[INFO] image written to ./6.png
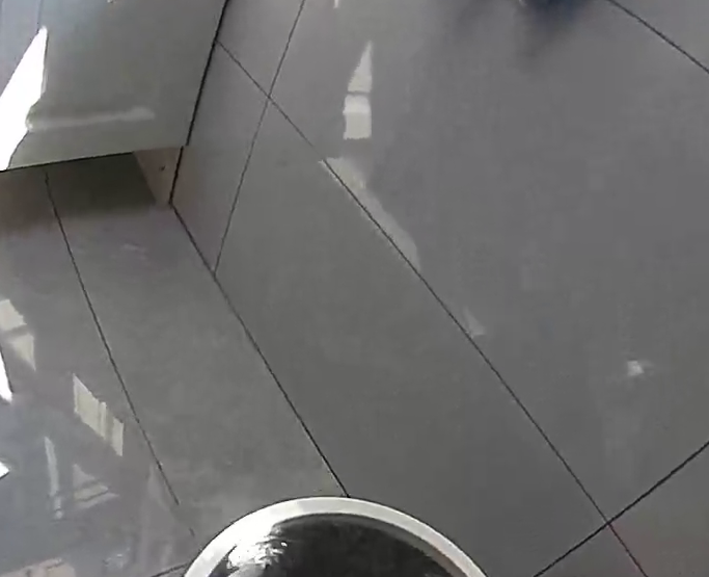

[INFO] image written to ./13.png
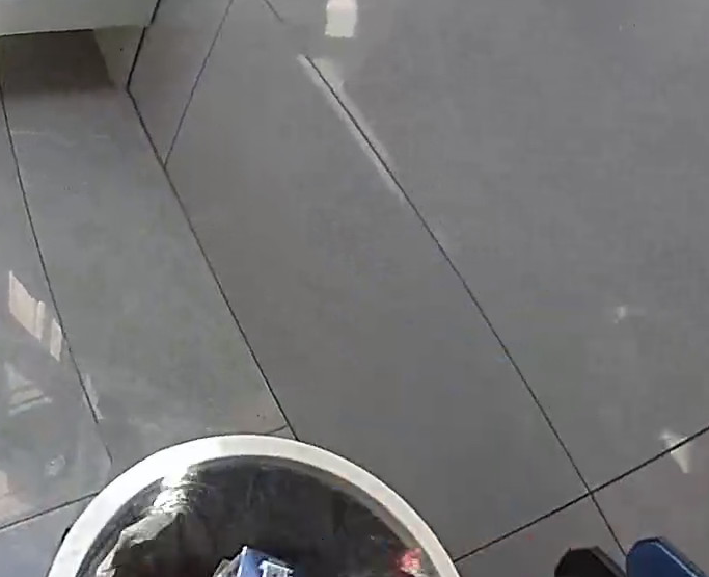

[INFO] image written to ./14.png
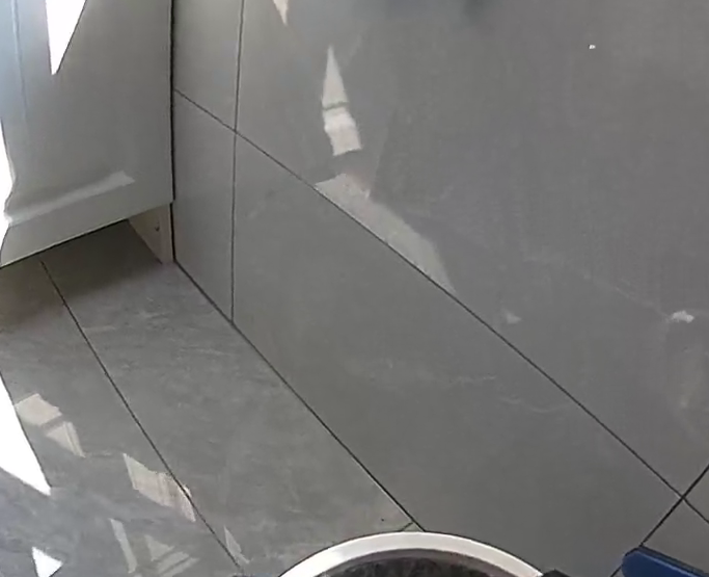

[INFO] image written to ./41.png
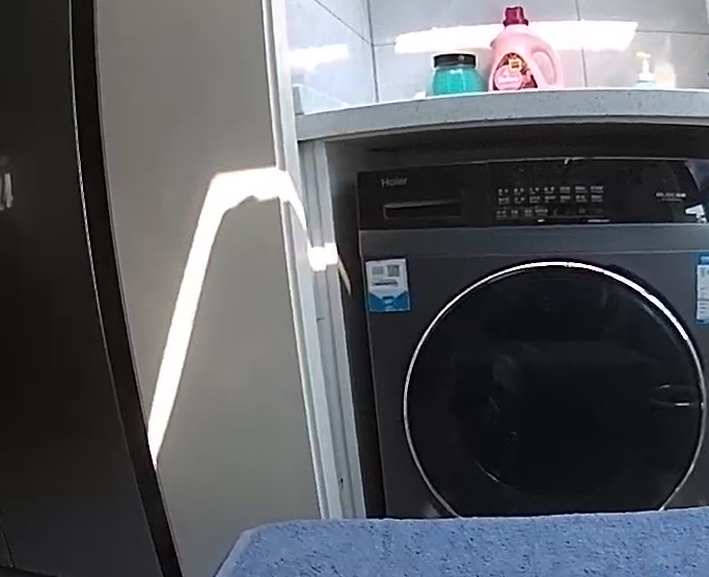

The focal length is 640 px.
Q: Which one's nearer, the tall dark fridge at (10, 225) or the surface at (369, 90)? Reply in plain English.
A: The tall dark fridge at (10, 225) sits closer.
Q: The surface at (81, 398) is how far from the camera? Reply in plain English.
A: The depth is 1171 mm.
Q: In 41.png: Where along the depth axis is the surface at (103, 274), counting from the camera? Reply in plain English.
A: Somewhere near 1112 mm.
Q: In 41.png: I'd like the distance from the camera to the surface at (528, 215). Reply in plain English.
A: Approximately 919 mm.
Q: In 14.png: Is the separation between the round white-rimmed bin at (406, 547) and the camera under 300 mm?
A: no
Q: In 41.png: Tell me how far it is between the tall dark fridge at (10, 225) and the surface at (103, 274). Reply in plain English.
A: About 264 mm, straight-line.
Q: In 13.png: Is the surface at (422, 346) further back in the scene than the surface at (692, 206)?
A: yes
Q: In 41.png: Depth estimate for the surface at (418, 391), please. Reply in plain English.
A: 990 mm from the camera.
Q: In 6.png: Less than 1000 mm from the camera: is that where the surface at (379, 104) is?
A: yes
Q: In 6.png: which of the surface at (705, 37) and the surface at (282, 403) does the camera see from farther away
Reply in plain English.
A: It would be the surface at (282, 403).
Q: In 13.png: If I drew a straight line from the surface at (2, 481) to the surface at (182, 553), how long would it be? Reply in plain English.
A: Looks like 242 mm.
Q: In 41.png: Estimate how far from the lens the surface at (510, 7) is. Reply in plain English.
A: The surface at (510, 7) sits about 1479 mm away.
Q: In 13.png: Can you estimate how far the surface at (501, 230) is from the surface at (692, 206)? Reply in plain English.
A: About 139 mm.
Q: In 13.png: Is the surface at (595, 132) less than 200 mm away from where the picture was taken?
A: no
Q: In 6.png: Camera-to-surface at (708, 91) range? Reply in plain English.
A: Estimated at 347 mm.
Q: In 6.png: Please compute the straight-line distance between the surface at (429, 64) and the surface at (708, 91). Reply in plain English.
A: Estimated: 255 mm.
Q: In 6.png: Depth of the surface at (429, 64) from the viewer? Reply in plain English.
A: Estimated at 539 mm.
